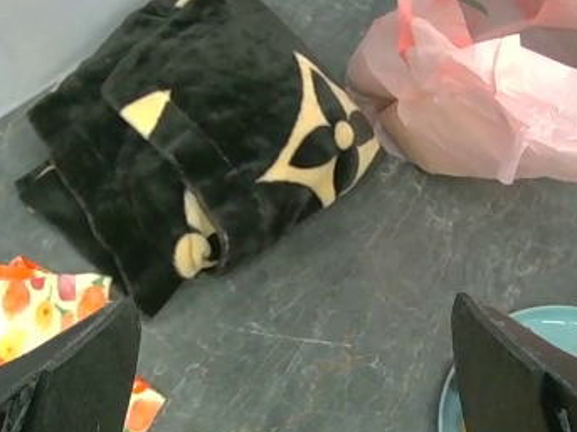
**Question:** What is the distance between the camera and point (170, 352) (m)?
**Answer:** around 0.536 m

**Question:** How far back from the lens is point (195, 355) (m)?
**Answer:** around 0.535 m

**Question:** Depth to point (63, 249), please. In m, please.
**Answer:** around 0.581 m

